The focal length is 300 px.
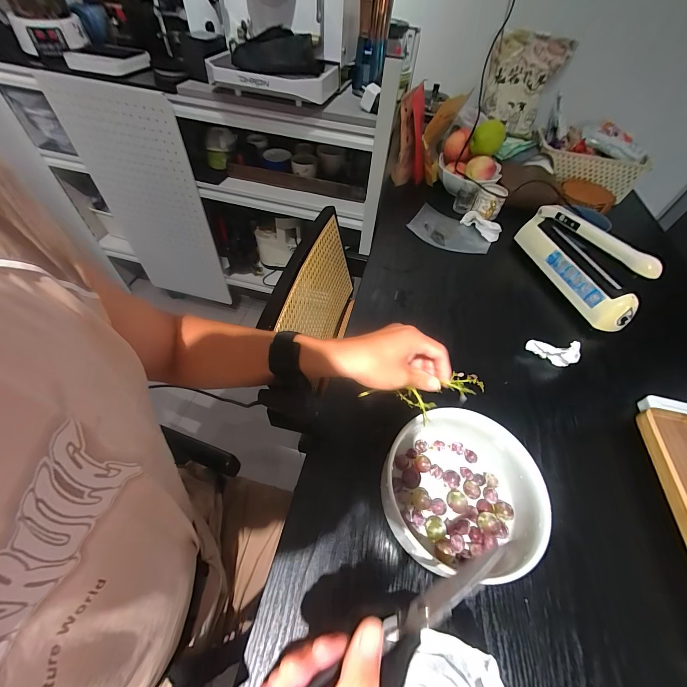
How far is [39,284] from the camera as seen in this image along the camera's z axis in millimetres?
192

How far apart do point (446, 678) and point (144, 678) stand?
259 mm

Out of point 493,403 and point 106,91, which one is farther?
point 106,91

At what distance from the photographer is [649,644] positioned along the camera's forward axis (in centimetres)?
31.5

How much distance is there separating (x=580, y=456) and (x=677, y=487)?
99 mm

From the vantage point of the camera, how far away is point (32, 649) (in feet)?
0.592

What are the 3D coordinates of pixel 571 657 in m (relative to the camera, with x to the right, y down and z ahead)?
(0.231, 0.317, 0.307)

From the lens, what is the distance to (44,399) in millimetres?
181

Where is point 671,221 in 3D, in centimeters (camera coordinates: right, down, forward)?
(110.2, -41.0, 101.8)

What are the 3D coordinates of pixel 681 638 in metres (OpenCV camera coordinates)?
(0.350, 0.305, 0.314)

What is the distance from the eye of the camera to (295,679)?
19.0 cm

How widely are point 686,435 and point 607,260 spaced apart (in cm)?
31.7

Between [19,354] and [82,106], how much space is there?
1.109m

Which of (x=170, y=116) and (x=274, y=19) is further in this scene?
(x=170, y=116)

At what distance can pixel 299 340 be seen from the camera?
34.7 cm

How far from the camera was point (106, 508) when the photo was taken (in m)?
0.220

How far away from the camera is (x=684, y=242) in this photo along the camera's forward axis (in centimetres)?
100.9

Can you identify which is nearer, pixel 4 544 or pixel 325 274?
pixel 4 544

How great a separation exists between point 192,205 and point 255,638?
1.128m

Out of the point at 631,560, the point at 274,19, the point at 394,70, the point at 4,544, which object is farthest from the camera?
the point at 274,19

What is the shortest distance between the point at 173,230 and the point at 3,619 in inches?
47.37

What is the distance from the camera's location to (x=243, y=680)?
0.284m

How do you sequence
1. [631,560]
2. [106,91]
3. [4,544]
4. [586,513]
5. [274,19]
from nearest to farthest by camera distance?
[4,544] < [631,560] < [586,513] < [274,19] < [106,91]
